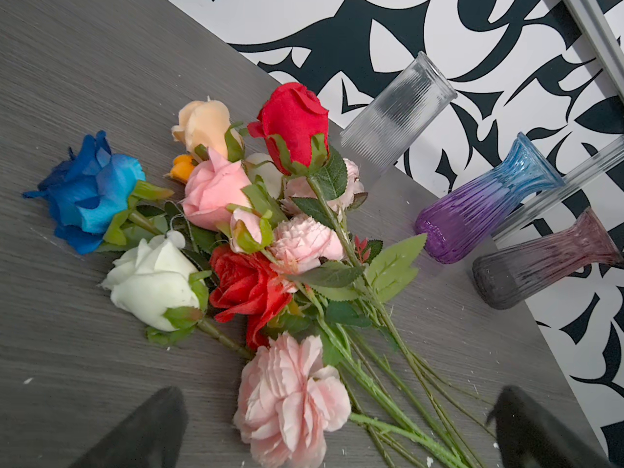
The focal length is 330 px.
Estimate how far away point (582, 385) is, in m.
0.71
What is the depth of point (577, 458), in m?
0.07
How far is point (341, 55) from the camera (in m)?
0.60
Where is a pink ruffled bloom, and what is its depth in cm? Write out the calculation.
Location: (290, 407)
Edges: (240, 432), (340, 379)
Size in the image = √((340 - 240)² + (432 - 379)²) = 113 px
Physical size ≈ 7.0 cm
Depth = focal length × physical size / size in the image = 330 × 7.0 / 113 = 20.4 cm
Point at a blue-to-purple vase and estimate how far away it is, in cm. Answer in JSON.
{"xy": [479, 209], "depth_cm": 53.6}
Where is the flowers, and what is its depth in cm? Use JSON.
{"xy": [258, 261], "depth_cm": 23.0}
